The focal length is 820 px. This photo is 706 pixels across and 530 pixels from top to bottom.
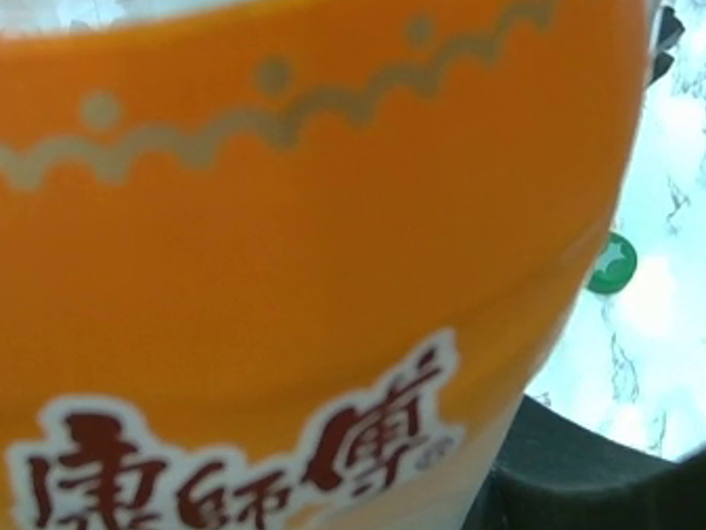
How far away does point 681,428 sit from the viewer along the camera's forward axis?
0.394 m

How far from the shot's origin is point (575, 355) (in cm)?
40.7

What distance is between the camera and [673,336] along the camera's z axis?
411mm

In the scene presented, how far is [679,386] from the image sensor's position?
0.401m

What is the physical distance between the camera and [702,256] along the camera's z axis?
1.403 feet

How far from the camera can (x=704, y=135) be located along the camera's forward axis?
1.496ft

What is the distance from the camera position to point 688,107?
1.519 feet

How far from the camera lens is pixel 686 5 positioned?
49.2 cm
